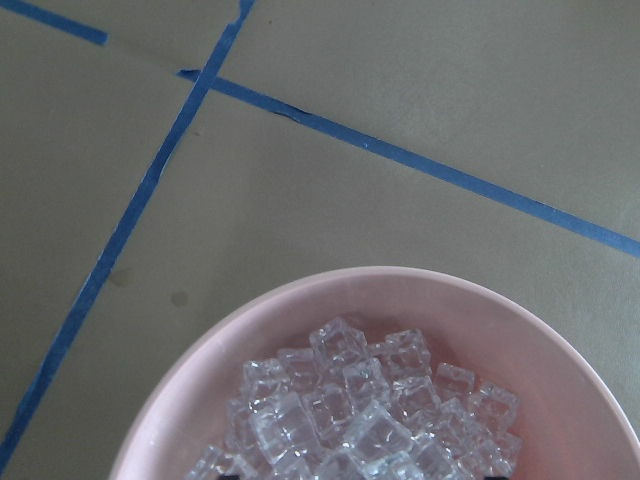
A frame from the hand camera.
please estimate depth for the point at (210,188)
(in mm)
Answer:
That's 286 millimetres.
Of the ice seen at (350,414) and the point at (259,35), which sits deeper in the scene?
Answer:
The point at (259,35).
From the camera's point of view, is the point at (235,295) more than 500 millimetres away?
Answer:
No.
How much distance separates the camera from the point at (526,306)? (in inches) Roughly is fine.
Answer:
Maybe 11 inches.
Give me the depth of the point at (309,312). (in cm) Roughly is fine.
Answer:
Depth: 21 centimetres.
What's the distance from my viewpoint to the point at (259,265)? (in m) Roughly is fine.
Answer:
The point at (259,265) sits about 0.28 metres away.
